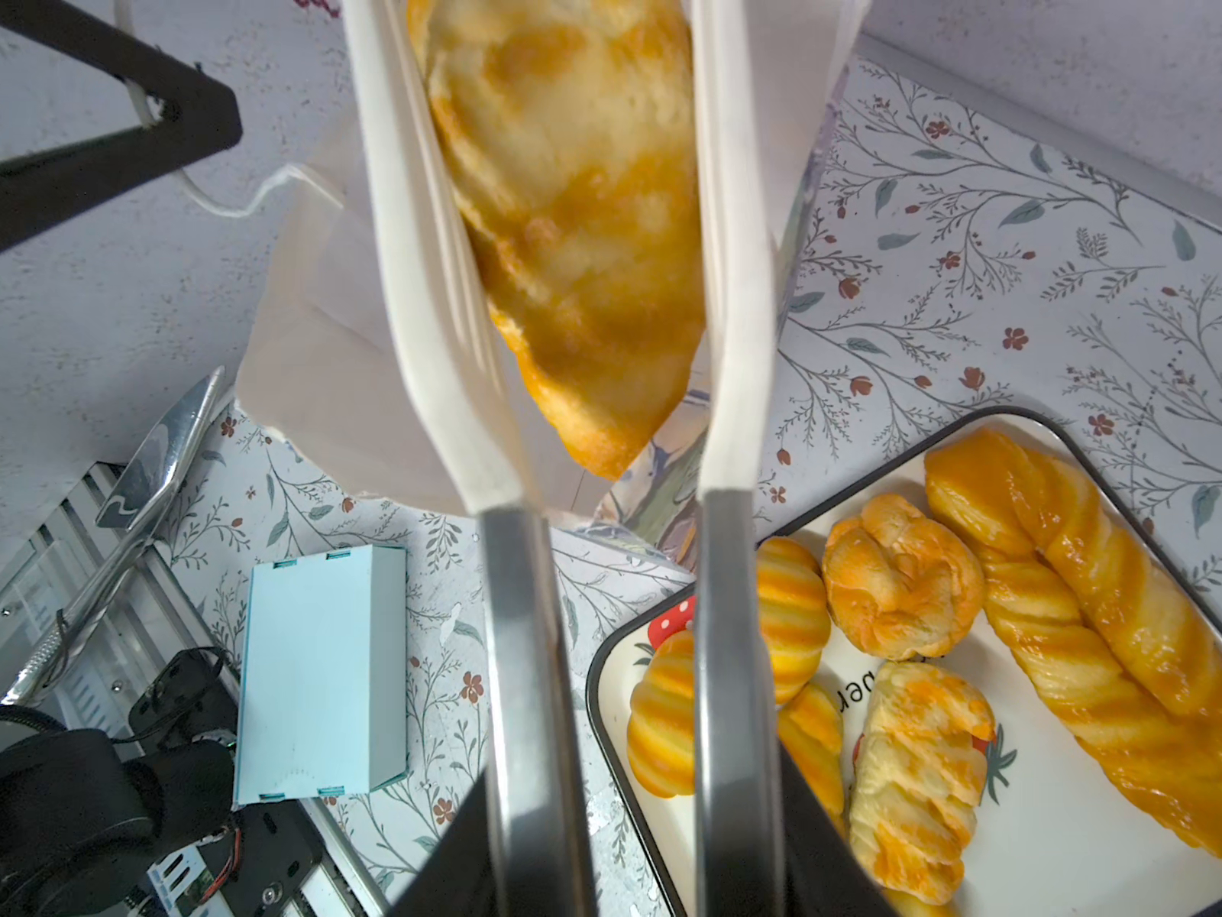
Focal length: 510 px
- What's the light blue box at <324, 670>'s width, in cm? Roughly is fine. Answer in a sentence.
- The real width of the light blue box at <324, 670> is roughly 11 cm.
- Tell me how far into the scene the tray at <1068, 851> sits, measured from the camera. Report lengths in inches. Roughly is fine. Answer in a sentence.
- The tray at <1068, 851> sits 11 in from the camera.
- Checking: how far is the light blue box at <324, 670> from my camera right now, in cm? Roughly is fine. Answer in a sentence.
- The estimated depth of the light blue box at <324, 670> from the camera is 36 cm.
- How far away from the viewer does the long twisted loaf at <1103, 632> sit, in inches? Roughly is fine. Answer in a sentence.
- The distance from the camera to the long twisted loaf at <1103, 632> is 11 in.
